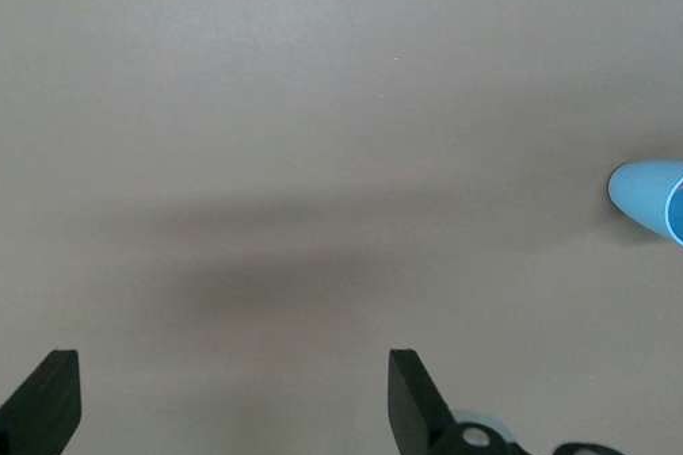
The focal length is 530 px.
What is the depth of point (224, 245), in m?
0.58
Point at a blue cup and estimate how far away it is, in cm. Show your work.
Location: (655, 199)
Edges: (652, 160), (652, 230)
Size in pixels = 230 - 160 = 70 px
True size ≈ 7.1 cm
Depth = focal length × true size / size in pixels = 530 × 7.1 / 70 = 53.8 cm
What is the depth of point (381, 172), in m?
0.57
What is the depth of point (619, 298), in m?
0.59
